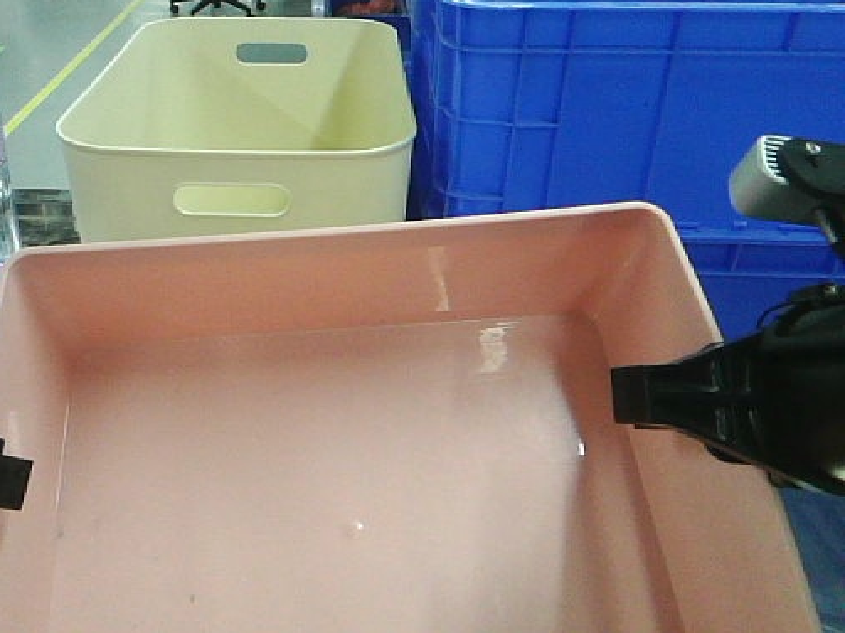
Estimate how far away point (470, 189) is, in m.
0.570
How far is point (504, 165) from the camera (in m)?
0.561
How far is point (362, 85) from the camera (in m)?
0.871
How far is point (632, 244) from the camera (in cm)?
42.1
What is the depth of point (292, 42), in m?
0.863
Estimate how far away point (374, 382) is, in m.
0.459
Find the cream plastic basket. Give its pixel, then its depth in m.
(167, 127), 0.879 m
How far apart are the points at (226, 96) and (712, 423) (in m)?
0.673
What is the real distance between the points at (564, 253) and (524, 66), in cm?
15.6
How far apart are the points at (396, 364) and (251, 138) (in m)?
0.492
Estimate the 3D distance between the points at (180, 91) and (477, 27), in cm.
43.1
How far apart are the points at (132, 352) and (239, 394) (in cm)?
6.8
